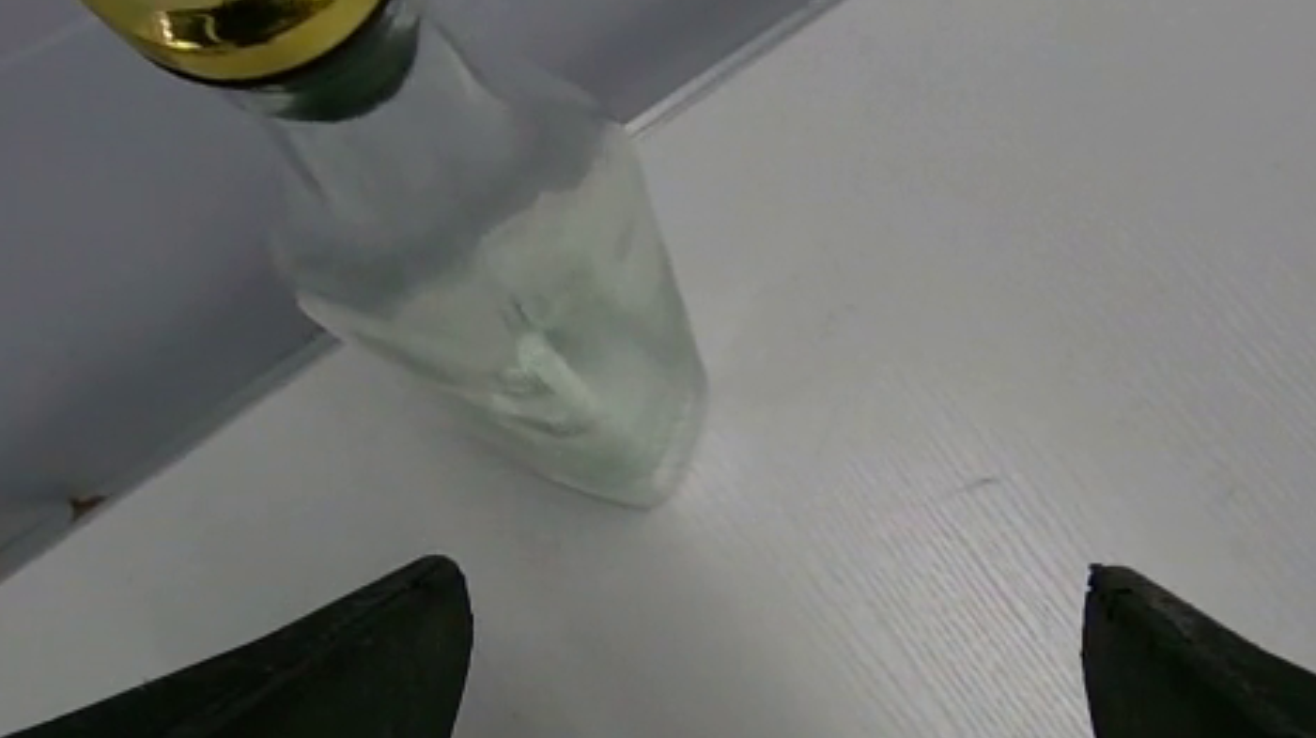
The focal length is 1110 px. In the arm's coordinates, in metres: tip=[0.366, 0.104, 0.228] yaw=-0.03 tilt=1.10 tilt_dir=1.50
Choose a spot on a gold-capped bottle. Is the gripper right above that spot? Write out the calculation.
Gold-capped bottle: pixel (472, 238)
Where the gripper would land: (749, 651)
Offset right in the picture: about -0.047 m
Offset up in the picture: about 0.055 m
Picture right, in the arm's axes = (cos(yaw), sin(yaw)) = (cos(-0.03), sin(-0.03)) = (1.000, -0.030)
Picture up, in the arm's axes = (-sin(yaw), cos(yaw)) = (0.030, 1.000)
Move = offset right * picture right + offset up * picture up = -0.047 * (1.000, -0.030) + 0.055 * (0.030, 1.000) = (-0.045, 0.056) m
Goal = tip + move = (0.366, 0.104) + (-0.045, 0.056) = (0.321, 0.160) m
Distance to move = sqrt((-0.045)^2 + 0.056^2) = 0.072 m
Lined up (within 0.02 m)? 0.072 >= 0.02, so no
